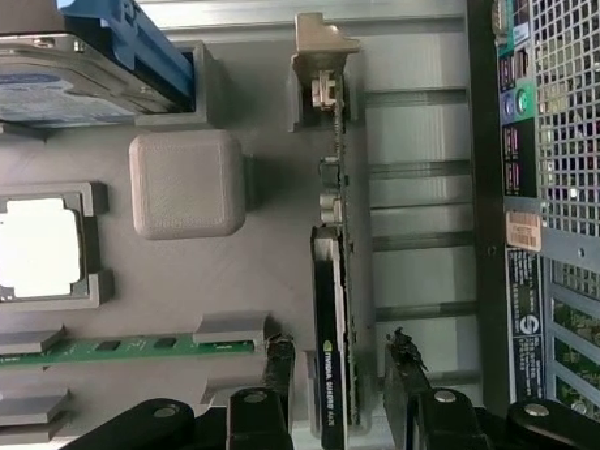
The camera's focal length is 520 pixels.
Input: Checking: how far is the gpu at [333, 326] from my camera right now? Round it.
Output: approx. 21 cm
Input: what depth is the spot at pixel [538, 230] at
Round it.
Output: approx. 23 cm
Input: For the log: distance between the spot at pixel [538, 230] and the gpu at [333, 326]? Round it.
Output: approx. 11 cm
